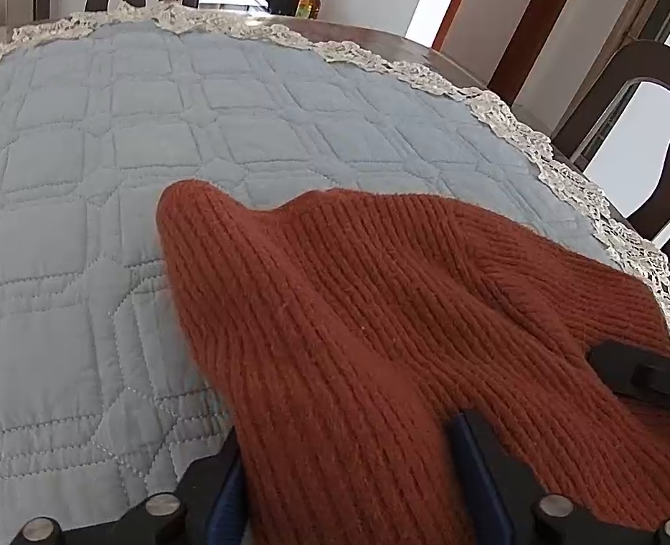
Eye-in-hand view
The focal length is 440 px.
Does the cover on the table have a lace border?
Yes, the cover has a lace border.
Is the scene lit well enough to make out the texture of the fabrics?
Yes, well enough lit
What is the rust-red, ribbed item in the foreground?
A ribbed knit garment or cloth
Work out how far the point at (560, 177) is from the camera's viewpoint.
~35.1cm
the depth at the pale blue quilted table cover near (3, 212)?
~15.8cm
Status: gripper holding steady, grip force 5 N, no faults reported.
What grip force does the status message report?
The reported grip force is 5 N.
